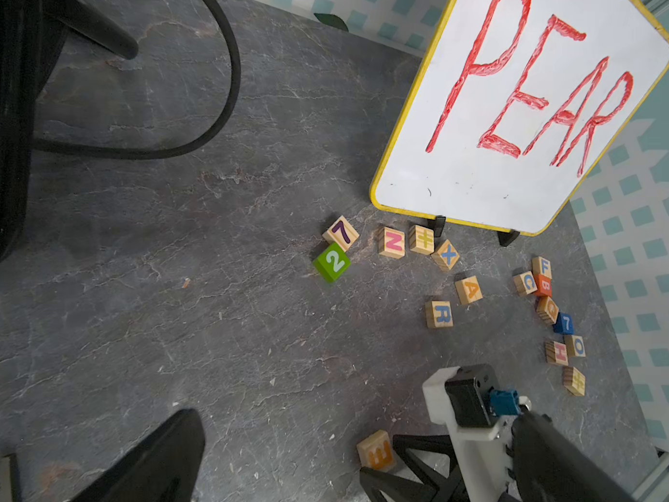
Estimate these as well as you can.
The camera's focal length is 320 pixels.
Question: What is the distance between point x=424, y=91 and point x=167, y=304, measured point to point?
a. 41.3 cm
b. 29.4 cm
c. 58.0 cm
Answer: b.

Question: How far into the scene is point x=574, y=365, counting from the camera?
a. 49.8 cm
b. 96.8 cm
c. 25.7 cm
d. 188.0 cm
Answer: a.

Question: Compute the depth of point x=156, y=243 in camera coordinates.
a. 29.0 cm
b. 15.1 cm
c. 55.9 cm
d. 107.6 cm
Answer: a.

Question: So how far is point x=156, y=243 from point x=574, y=365?
a. 60.5 cm
b. 25.4 cm
c. 39.3 cm
Answer: a.

Question: Depth estimate for point x=68, y=234, please.
a. 7.3 cm
b. 13.9 cm
c. 26.6 cm
d. 50.6 cm
Answer: c.

Question: ok so point x=248, y=17 and point x=167, y=304, which one is further away from the camera in this shot
a. point x=167, y=304
b. point x=248, y=17
Answer: b.

